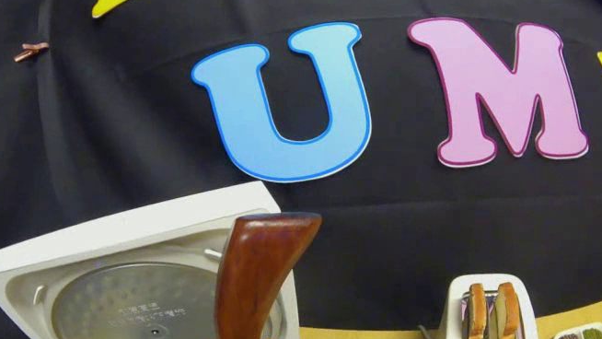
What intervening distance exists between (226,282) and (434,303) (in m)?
0.618

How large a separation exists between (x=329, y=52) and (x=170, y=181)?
1.388 ft

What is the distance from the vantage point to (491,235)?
47.9cm

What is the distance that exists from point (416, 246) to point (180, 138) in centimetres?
52.6

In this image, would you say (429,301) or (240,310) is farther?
(429,301)

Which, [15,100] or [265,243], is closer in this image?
[265,243]

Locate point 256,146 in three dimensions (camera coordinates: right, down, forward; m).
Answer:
(-0.082, -0.050, 0.544)

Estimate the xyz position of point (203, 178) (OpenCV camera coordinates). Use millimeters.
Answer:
(-194, 18, 570)

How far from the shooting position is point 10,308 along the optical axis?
0.106 m

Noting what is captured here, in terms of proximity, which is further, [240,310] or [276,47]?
[276,47]

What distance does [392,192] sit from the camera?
1.713ft

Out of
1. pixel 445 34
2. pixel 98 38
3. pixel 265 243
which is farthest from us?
pixel 98 38

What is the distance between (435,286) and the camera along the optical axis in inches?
20.90

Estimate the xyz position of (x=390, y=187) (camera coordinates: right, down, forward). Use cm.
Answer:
(16.4, 3.2, 52.1)

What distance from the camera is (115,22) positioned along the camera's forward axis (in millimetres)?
510

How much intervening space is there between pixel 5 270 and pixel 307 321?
2.015 feet

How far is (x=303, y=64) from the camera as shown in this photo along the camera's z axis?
0.511 meters

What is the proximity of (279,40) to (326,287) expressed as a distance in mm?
557

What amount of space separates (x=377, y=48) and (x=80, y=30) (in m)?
0.691

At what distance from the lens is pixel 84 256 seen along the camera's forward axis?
0.410 ft

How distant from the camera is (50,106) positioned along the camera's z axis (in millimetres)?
523

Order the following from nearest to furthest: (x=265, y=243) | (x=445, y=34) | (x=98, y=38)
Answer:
(x=265, y=243), (x=445, y=34), (x=98, y=38)

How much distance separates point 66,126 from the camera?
1.787 feet
